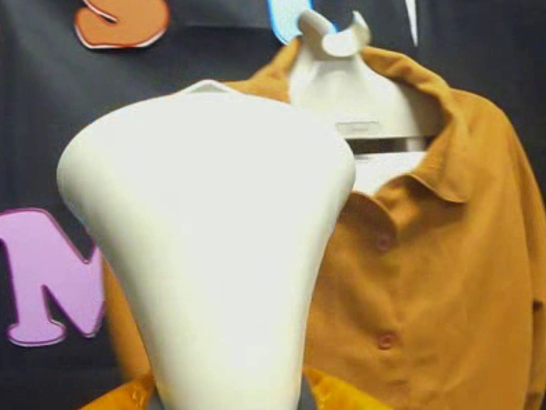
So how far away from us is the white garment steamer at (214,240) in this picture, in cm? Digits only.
12.0
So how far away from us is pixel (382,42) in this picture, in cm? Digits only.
111.8
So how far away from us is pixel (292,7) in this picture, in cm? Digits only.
99.5
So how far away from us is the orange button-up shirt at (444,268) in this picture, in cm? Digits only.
38.6
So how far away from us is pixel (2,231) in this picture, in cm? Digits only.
76.0
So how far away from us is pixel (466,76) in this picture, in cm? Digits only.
103.9
